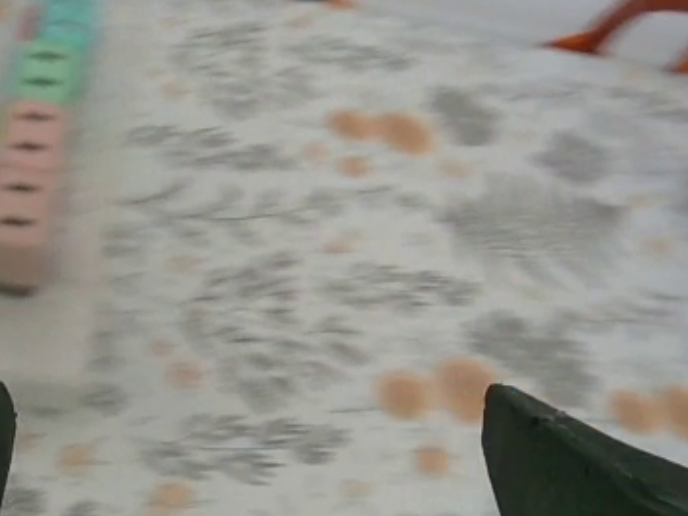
point (28, 236) vs point (312, 201) closest ... point (28, 236)
viewer distance to point (305, 298) ... 43 centimetres
point (94, 248) depth from viewpoint ... 37 centimetres
